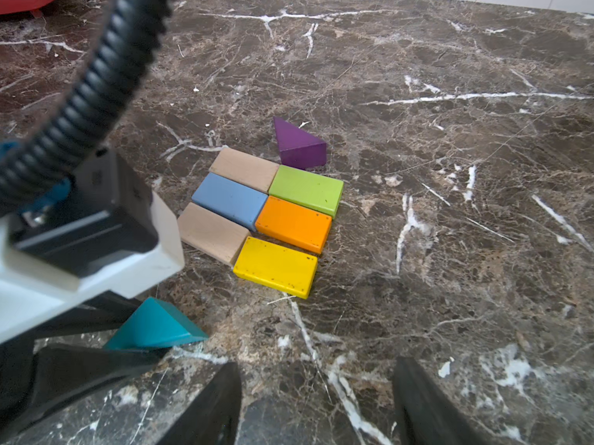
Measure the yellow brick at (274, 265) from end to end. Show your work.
Physical span ≈ 6.0 cm
Edges: (239, 254), (313, 278)
Span in the image = √((313 − 239)² + (278 − 254)²) = 78 px
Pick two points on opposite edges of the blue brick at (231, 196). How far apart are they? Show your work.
Physical span ≈ 3.1 cm
Edges: (222, 216), (238, 183)
Span in the image = √((238 − 222)² + (216 − 183)²) = 37 px
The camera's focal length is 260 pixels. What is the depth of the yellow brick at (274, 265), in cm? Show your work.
Depth = focal length × physical span / span in the image = 260 × 6.0 / 78 = 20.0 cm
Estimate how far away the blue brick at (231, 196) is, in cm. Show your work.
Depth = focal length × physical span / span in the image = 260 × 3.1 / 37 = 21.8 cm
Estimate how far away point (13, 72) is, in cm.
32.3
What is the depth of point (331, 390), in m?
0.18
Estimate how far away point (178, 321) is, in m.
0.17
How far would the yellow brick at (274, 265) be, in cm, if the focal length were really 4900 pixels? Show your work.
Depth = focal length × physical span / span in the image = 4900 × 6.0 / 78 = 376.9 cm
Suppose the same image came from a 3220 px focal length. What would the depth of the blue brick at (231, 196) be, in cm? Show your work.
Depth = focal length × physical span / span in the image = 3220 × 3.1 / 37 = 269.8 cm
